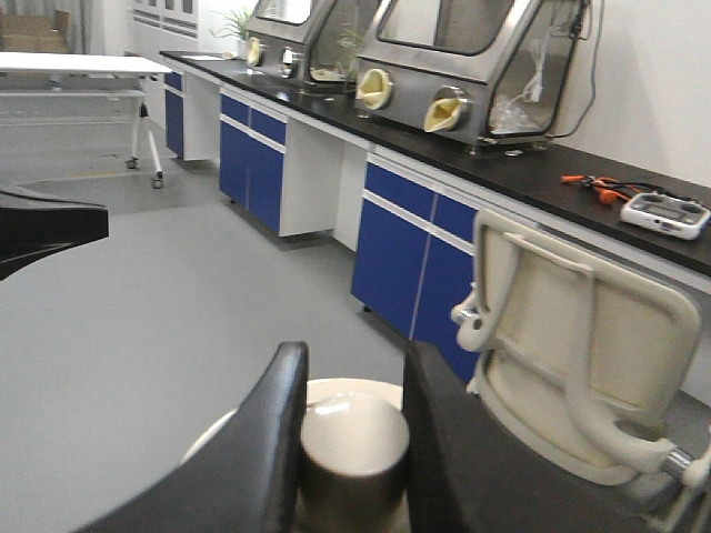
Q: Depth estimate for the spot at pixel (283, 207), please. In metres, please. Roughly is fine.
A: Along the camera's viewing axis, the spot at pixel (283, 207) is 2.7 m out.
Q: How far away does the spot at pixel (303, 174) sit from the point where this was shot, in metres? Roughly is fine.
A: The spot at pixel (303, 174) sits 2.7 m from the camera.
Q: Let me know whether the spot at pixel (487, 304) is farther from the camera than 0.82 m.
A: Yes.
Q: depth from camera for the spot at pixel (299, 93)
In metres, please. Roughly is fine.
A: From the lens, the spot at pixel (299, 93) is about 2.7 m away.
